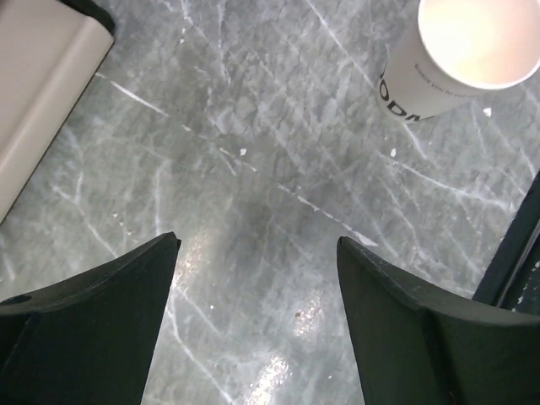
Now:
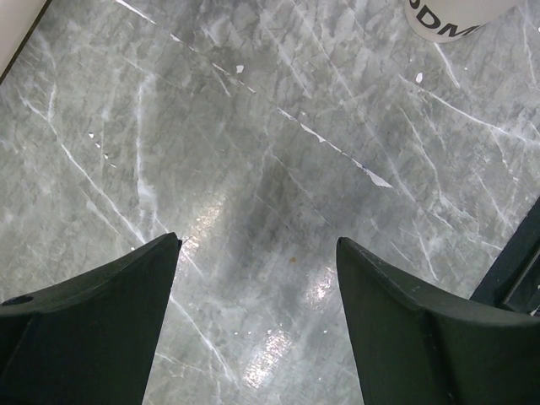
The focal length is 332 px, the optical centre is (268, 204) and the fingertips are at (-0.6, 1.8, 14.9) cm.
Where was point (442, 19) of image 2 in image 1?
[407, 111]
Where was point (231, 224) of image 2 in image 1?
[242, 286]
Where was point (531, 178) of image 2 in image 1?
[491, 231]
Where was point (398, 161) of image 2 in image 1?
[381, 223]
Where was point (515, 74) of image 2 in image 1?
[469, 146]
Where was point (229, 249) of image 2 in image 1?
[241, 309]
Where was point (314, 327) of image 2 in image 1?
[320, 374]
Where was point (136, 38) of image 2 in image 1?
[152, 129]
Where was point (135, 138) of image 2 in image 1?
[154, 215]
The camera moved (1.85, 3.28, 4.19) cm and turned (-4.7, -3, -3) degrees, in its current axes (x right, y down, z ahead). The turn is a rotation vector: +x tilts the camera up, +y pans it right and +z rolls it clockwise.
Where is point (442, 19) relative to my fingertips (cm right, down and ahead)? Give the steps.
Match in image 1: (407, 111)
Lens distortion: small
Corrected for the turn = (407, 111) rotated by (4.7, 3, 3) degrees = (438, 87)
Disparity in y = 87 - 19 = 68 px
Pixels from centre = 87 - 204 = -117 px
Depth = (focal length * move down - pixels from centre * move ahead) / disparity = (332 * 3.28 - (-117) * 4.19) / 68 = (1088.96 - (-490.23)) / 68 = 1579.19 / 68 = 23.2 cm
Right of the camera ~ 12.3 cm
Down from the camera ~ -13.1 cm
Offset = (right, down, depth) - fingertips = (12.3, -13.1, 23.2) - (-0.6, 1.8, 14.9) = (12.9, -14.9, 8.3) cm
Between the fingers? no
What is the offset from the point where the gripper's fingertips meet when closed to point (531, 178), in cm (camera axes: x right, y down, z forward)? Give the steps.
Match in image 1: (491, 231)
Lens distortion: small
Corrected for the turn = (491, 231) rotated by (4.7, 3, 3) degrees = (515, 217)
Disparity in y = 217 - 178 = 39 px
Pixels from centre = 217 - 204 = 13 px
Depth = (focal length * move down - pixels from centre * move ahead) / disparity = (332 * 3.28 - 13 * 4.19) / 39 = (1088.96 - 54.47) / 39 = 1034.49 / 39 = 26.5 cm
Right of the camera ~ 21.3 cm
Down from the camera ~ -2.1 cm
Offset = (right, down, depth) - fingertips = (21.3, -2.1, 26.5) - (-0.6, 1.8, 14.9) = (21.9, -3.9, 11.6) cm
Between the fingers? no
